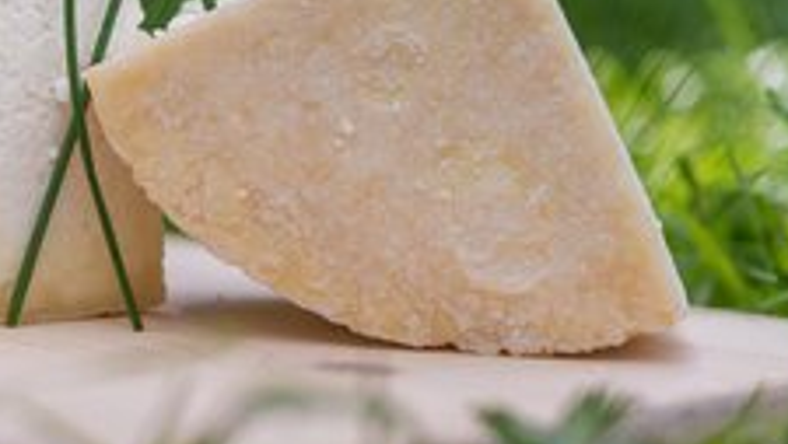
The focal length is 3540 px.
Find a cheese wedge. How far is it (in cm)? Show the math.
Location: (404, 141)
Opposite edges: (159, 36), (670, 260)
Span in the image = √((670 - 159)² + (260 - 36)²) = 558 px
Actual span ≈ 13.1 cm
Distance from the camera = focal length · actual span / span in the image = 3540 · 13.1 / 558 = 83.1 cm
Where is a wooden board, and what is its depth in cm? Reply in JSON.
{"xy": [127, 375], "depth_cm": 76.9}
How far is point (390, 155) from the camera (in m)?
0.831
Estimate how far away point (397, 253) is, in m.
0.832
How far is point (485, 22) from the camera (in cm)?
83.3
